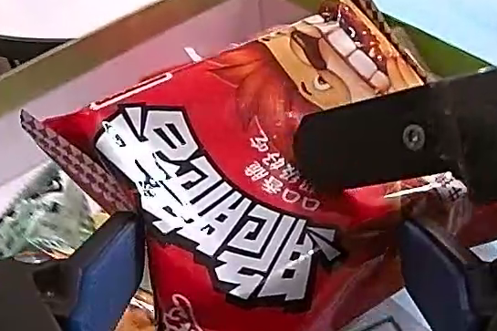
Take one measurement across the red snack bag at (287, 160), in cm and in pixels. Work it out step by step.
Actual size ≈ 7.0 cm
Opposite edges: (226, 51), (369, 307)
Size in the image = √((369 − 226)² + (307 − 51)²) = 293 px
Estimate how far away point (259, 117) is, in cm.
15.7
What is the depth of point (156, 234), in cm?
14.1
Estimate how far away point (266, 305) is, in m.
0.140
